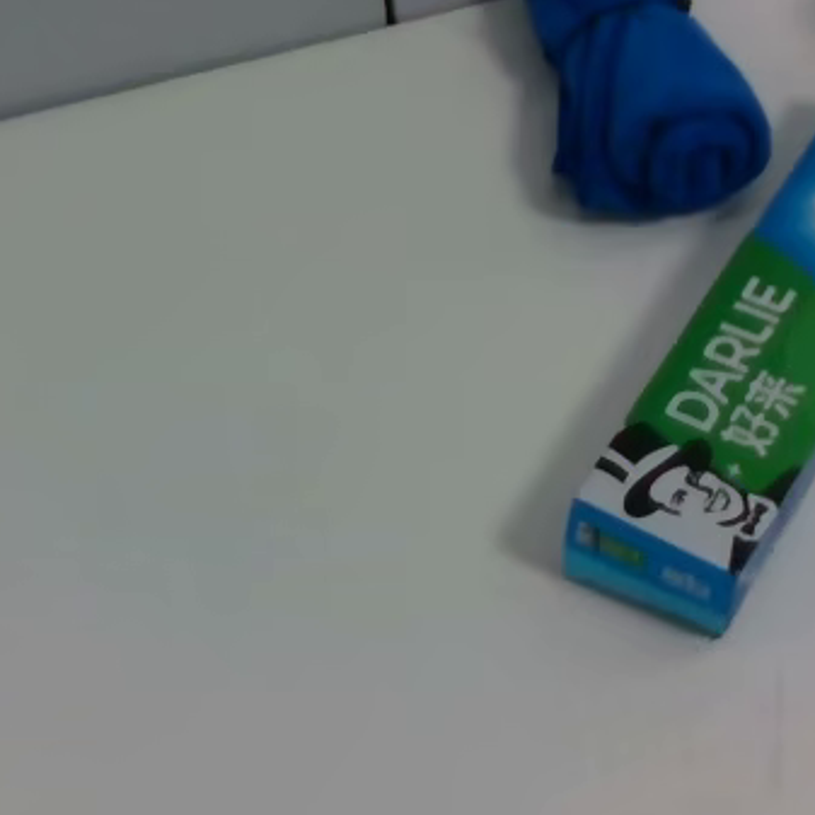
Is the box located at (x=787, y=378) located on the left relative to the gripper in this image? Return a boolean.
false

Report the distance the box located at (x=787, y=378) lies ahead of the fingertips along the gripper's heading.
334 millimeters

